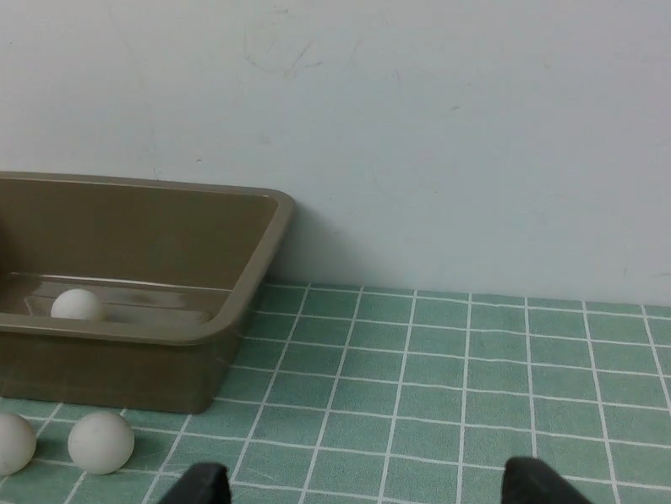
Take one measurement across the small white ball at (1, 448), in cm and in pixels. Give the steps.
Actual size ≈ 4.2 cm
Opposite edges: (1, 413), (1, 475)
Size in the image = 475 - 413 = 62 px
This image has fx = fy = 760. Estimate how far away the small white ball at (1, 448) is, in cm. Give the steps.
Depth = focal length · actual size / size in the image = 760 · 4.2 / 62 = 51.5 cm
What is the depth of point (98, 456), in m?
0.507
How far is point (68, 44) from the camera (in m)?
0.609
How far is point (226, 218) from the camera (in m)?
0.667
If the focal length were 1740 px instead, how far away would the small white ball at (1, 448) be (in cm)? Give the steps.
Depth = focal length · actual size / size in the image = 1740 · 4.2 / 62 = 117.9 cm
